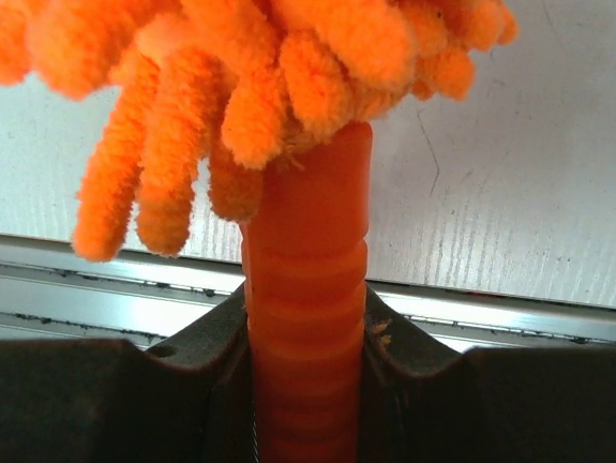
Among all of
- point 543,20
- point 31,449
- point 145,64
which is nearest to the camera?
point 31,449

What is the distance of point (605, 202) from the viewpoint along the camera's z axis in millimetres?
179

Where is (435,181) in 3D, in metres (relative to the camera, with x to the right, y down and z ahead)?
(0.056, -0.022, 0.187)

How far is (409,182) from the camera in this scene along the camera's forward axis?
188 millimetres

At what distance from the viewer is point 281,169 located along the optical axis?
0.07 meters

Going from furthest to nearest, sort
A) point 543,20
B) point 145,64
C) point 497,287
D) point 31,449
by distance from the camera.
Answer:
1. point 497,287
2. point 543,20
3. point 145,64
4. point 31,449

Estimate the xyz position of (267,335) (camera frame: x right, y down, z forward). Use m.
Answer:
(-0.008, 0.020, 0.083)

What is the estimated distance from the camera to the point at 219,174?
6.6 cm

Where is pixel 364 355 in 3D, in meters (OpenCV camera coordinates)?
(0.011, 0.025, 0.084)

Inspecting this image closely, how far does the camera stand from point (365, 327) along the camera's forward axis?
90 millimetres

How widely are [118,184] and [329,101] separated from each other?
0.03m

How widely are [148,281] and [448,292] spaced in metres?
0.15

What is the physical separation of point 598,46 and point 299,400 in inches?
6.98

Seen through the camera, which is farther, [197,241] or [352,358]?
[197,241]

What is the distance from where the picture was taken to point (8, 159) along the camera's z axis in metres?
0.21

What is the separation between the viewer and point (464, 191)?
0.610 feet

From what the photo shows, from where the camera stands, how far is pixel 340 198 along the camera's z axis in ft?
0.24

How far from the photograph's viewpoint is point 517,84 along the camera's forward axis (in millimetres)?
172

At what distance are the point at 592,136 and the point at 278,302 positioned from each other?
164 mm

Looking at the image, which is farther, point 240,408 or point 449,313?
point 449,313

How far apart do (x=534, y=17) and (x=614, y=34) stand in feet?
0.10

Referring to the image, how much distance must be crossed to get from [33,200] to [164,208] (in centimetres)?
19.5

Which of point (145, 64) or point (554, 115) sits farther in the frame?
point (554, 115)
